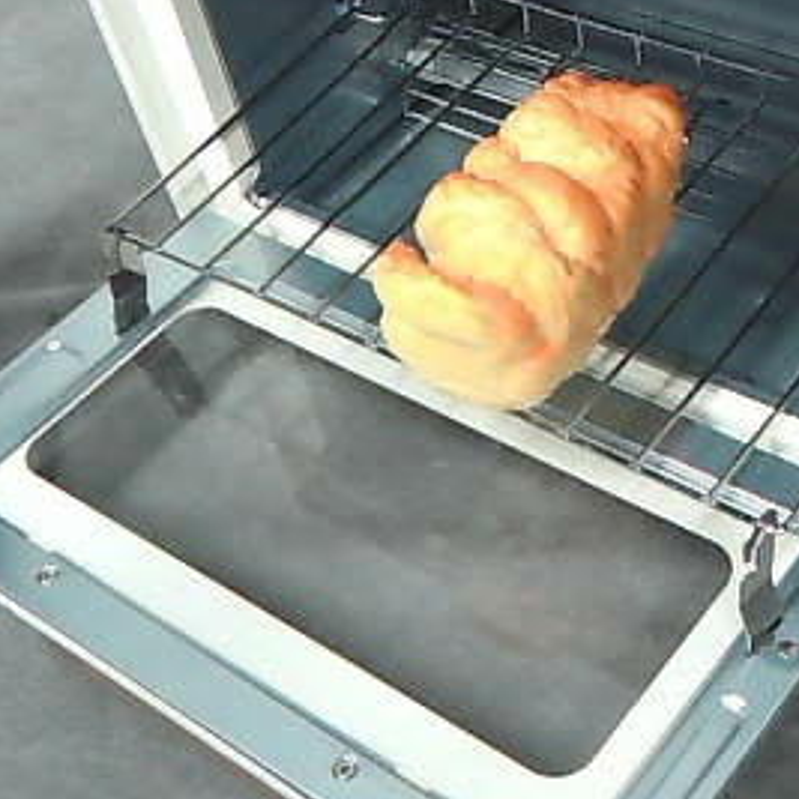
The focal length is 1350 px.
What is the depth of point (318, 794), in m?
0.35
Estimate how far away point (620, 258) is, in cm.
36.9
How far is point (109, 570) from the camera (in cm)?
40.8
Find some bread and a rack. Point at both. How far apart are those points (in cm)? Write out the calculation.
Bread: pixel (543, 234), depth ≈ 35.0 cm
Rack: pixel (761, 348), depth ≈ 44.0 cm
Gap across the image ≈ 7.6 cm
Depth gap = 44.0 - 35.0 = 9.0 cm
Straight-line distance = √(gap across the image² + depth gap²) = √(7.6² + 9.0²) = 11.8 cm
